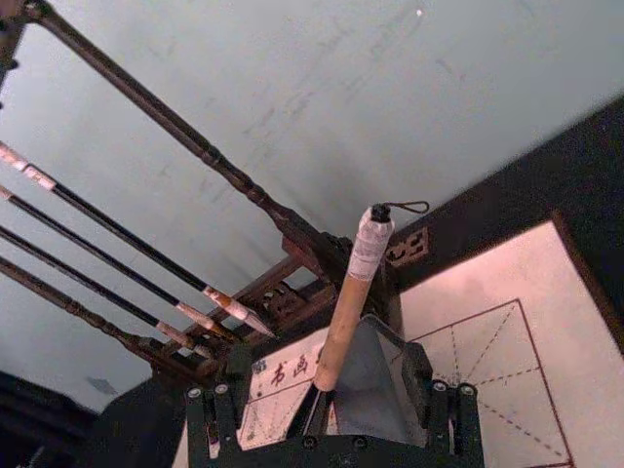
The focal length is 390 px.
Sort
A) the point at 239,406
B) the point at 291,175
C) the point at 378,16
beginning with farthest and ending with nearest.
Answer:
the point at 291,175 > the point at 378,16 > the point at 239,406

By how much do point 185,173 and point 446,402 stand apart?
0.353m

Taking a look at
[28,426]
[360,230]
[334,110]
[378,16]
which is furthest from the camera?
[28,426]

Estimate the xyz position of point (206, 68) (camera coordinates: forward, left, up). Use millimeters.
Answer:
(332, 90, 144)

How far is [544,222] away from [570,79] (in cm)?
12.1

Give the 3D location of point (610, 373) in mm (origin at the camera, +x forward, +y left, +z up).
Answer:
(190, -150, -70)

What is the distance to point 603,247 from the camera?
234mm

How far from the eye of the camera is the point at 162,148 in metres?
0.393

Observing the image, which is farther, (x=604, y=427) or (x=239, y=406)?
(x=604, y=427)

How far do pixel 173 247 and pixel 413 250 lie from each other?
302mm

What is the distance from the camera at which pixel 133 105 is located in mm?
366

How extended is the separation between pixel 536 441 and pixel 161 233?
42.7 cm

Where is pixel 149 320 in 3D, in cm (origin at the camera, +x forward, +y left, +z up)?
(36.2, 15.2, -8.2)

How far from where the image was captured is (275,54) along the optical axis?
1.037 feet

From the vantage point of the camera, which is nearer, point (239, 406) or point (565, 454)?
point (239, 406)

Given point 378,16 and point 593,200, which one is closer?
point 593,200

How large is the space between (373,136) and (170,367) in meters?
0.326

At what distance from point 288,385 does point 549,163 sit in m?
0.313

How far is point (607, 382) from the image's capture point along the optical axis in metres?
0.189

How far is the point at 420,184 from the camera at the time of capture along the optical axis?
1.243 feet

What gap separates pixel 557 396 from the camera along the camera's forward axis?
0.663 ft

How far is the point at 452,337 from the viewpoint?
0.274 metres

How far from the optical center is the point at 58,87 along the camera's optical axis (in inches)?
14.32
